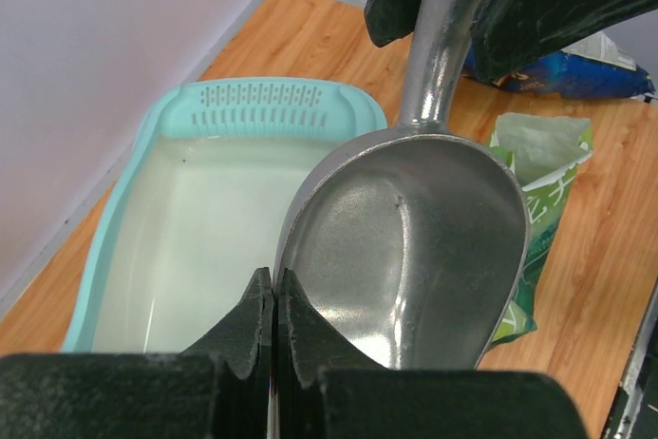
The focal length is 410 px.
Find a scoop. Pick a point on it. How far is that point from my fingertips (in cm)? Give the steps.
Where the fingertips would meet: pixel (275, 277), depth ≈ 14.9 cm
Scoop: pixel (404, 237), depth ≈ 15.6 cm
Ahead = object depth − fingertip depth = 15.6 − 14.9 = 0.7 cm
Right of the fingertips ≈ 4.9 cm
Down from the fingertips ≈ -1.4 cm
Total distance = √(ahead² + right² + down²) = √(0.7² + 4.9² + (-1.4)²) = 5.1 cm
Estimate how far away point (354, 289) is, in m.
0.162
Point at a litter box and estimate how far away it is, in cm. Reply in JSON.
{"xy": [236, 134], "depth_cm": 54.8}
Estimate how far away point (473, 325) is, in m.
0.145
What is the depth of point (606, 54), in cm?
52.4
